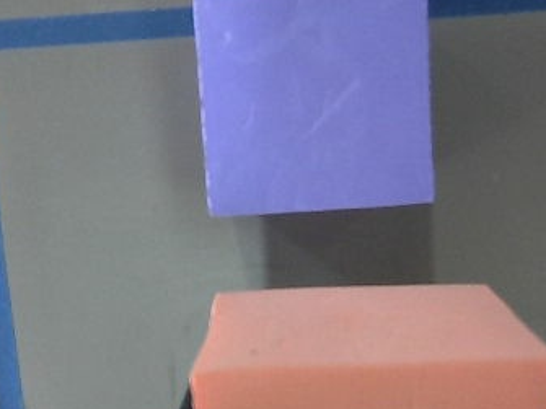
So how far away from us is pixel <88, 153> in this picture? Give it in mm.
266
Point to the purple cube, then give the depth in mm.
<315, 100>, 202 mm
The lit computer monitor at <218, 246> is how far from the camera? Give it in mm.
No lit computer monitor in this image
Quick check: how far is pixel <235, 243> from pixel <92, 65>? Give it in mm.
77
